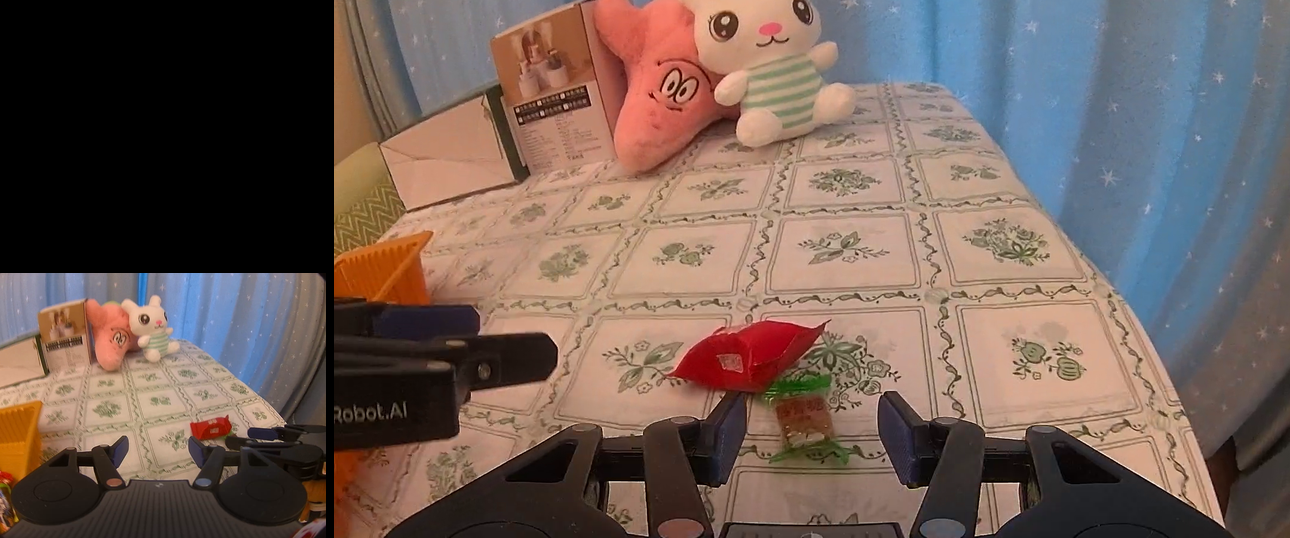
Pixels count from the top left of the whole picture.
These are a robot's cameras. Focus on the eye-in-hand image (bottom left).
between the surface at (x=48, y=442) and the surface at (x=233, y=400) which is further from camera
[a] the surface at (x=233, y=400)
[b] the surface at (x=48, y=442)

[a] the surface at (x=233, y=400)

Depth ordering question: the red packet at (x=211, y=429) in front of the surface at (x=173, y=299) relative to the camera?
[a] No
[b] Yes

[b] Yes

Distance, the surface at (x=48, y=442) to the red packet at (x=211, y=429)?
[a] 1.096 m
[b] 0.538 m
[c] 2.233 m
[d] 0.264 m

[d] 0.264 m

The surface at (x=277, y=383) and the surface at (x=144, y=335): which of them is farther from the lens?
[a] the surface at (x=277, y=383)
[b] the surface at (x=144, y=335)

[a] the surface at (x=277, y=383)

